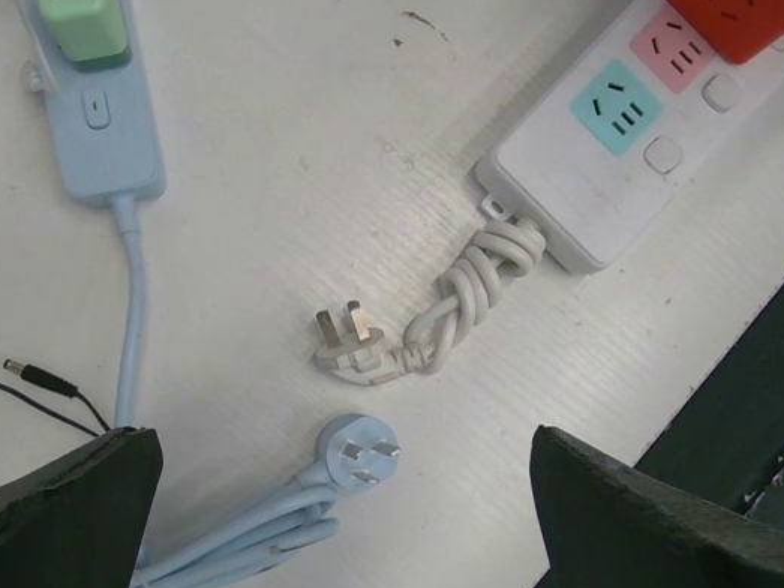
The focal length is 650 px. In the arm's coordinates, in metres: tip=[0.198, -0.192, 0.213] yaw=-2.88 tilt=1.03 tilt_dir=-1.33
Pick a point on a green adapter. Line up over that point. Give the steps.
Green adapter: pixel (101, 54)
Where the gripper would land: (332, 453)
Offset right in the picture ≈ -0.100 m
Offset up in the picture ≈ 0.164 m
Picture right, in the arm's axes = (cos(yaw), sin(yaw)) = (cos(-2.88), sin(-2.88)) = (-0.966, -0.259)
Picture up, in the arm's axes = (-sin(yaw), cos(yaw)) = (0.259, -0.966)
Move = offset right × picture right + offset up × picture up = -0.100 × (-0.966, -0.259) + 0.164 × (0.259, -0.966) = (0.139, -0.133) m
Target = tip + move = (0.198, -0.192) + (0.139, -0.133) = (0.337, -0.325) m
Distance to move = √(0.139² + (-0.133)²) = 0.192 m
Lined up before the move (within 0.02 m)? 0.192 ≥ 0.02, so no
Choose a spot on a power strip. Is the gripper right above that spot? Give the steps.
Power strip: pixel (648, 104)
Where the gripper would land: (332, 453)
Offset right in the picture ≈ 0.143 m
Offset up in the picture ≈ 0.159 m
Picture right, in the arm's axes = (cos(yaw), sin(yaw)) = (cos(-2.88), sin(-2.88)) = (-0.966, -0.259)
Picture up, in the arm's axes = (-sin(yaw), cos(yaw)) = (0.259, -0.966)
Move = offset right × picture right + offset up × picture up = 0.143 × (-0.966, -0.259) + 0.159 × (0.259, -0.966) = (-0.097, -0.191) m
Target = tip + move = (0.198, -0.192) + (-0.097, -0.191) = (0.101, -0.383) m
Distance to move = √((-0.097)² + (-0.191)²) = 0.214 m
Lined up (within 0.02 m)? 0.214 ≥ 0.02, so no
